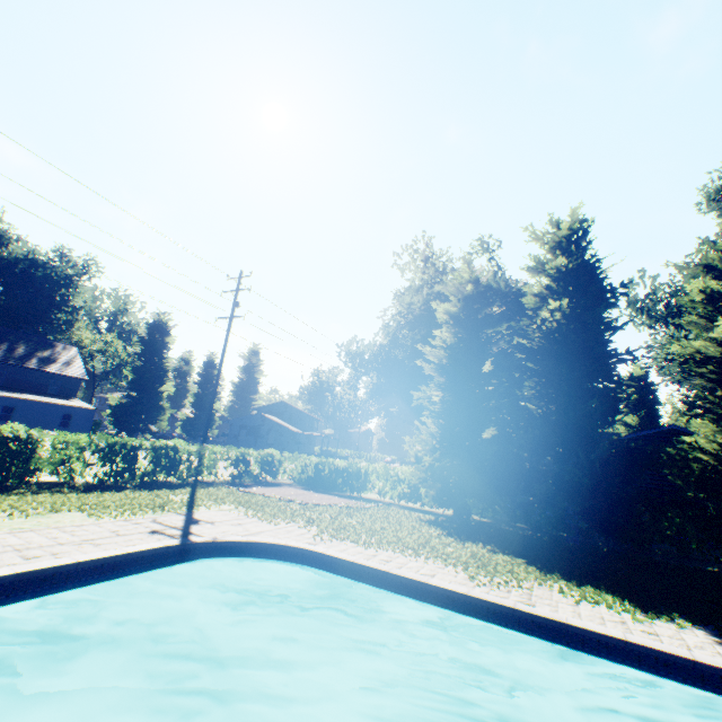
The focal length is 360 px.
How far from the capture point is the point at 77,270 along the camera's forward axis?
5394 centimetres

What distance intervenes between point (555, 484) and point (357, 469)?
1013 cm

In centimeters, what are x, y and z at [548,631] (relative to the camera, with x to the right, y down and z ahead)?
(328, 472, 630)

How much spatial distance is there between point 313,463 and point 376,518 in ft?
27.8

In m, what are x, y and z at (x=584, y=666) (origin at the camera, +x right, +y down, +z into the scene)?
(3.70, 5.05, 5.97)

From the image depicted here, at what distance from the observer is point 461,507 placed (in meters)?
15.4

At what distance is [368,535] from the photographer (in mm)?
10523

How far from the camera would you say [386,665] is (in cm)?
730

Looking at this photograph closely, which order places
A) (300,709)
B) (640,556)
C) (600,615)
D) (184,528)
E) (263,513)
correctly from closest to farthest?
(600,615) → (300,709) → (184,528) → (263,513) → (640,556)

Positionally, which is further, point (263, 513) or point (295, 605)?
point (263, 513)

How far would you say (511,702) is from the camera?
20.6ft

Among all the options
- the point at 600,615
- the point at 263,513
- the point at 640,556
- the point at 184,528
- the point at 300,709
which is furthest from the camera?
the point at 640,556

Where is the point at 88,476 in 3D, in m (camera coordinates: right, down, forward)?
(-11.10, 4.71, 14.71)

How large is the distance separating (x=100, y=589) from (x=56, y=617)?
662 millimetres

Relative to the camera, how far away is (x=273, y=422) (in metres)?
60.6

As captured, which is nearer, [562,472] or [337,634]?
[337,634]

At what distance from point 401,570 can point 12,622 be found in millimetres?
6609

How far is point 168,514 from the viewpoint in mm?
10367

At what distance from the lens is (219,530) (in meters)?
9.36

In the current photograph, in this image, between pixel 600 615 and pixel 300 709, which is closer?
pixel 600 615

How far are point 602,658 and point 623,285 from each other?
1286cm

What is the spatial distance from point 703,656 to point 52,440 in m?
18.0

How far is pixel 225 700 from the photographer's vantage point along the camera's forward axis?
7.63 metres
